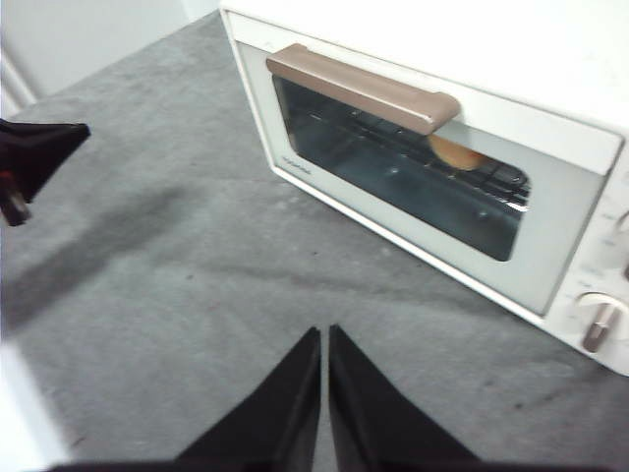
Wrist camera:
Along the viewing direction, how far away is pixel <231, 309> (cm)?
The camera is 40.2 centimeters from pixel <231, 309>.
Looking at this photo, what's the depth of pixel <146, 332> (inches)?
15.7 inches from the camera.
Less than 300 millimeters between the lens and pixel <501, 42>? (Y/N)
Y
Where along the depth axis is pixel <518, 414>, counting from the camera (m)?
0.313 meters.
